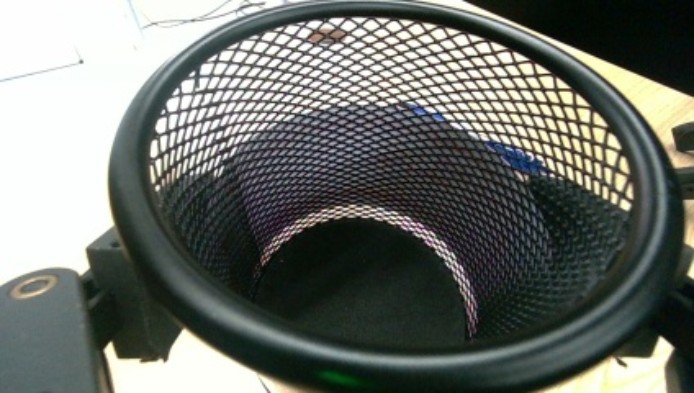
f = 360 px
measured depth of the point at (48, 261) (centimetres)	21.8
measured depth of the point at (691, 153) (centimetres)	31.2
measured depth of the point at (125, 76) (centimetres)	36.4
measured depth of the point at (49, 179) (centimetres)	26.4
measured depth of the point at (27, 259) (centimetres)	21.9
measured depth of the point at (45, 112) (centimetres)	31.9
